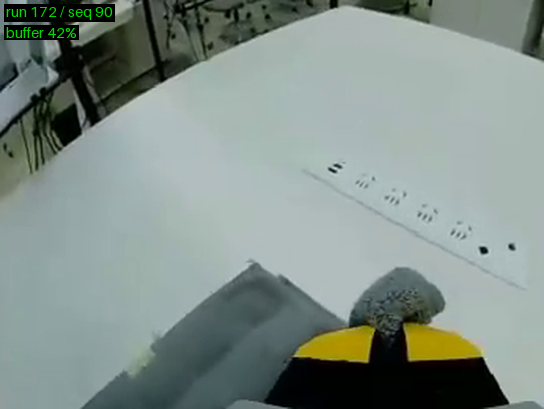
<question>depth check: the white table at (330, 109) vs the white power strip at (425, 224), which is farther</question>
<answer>white table</answer>
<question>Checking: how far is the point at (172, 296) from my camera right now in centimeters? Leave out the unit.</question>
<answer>33.4</answer>
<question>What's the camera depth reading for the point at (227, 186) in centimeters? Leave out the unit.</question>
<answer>42.5</answer>
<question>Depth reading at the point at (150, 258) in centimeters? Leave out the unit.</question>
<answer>37.2</answer>
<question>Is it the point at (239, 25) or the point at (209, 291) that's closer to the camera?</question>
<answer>point at (209, 291)</answer>
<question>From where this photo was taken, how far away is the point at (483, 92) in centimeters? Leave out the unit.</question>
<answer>47.0</answer>
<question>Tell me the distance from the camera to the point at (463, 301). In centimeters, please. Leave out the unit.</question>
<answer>26.0</answer>
